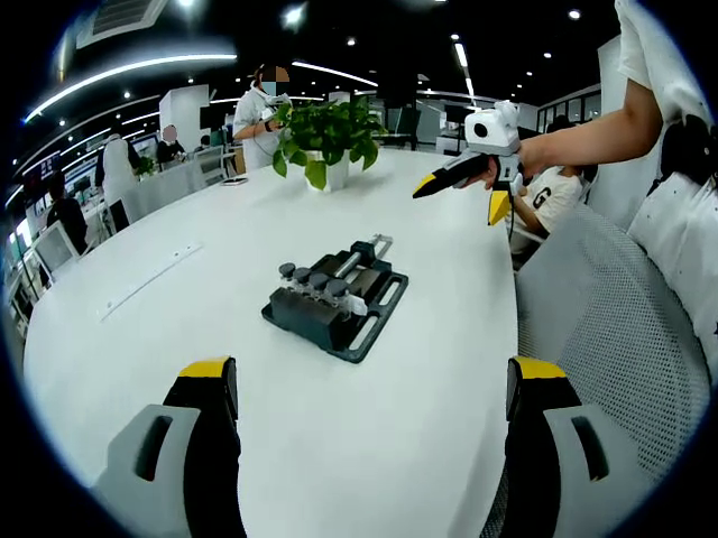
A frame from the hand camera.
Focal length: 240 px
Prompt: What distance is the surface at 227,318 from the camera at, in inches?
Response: The estimated depth of the surface at 227,318 from the camera is 10.2 inches.

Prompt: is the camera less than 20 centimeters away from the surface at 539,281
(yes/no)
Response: No.

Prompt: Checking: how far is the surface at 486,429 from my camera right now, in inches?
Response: The surface at 486,429 lies at roughly 5.9 inches from the camera.

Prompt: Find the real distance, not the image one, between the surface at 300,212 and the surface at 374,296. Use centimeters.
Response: The surface at 300,212 and the surface at 374,296 sit about 36.0 centimeters from each other.

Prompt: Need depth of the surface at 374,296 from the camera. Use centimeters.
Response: In camera coordinates, the surface at 374,296 has a depth of 28.8 centimeters.

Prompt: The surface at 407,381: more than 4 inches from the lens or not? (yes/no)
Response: Yes.

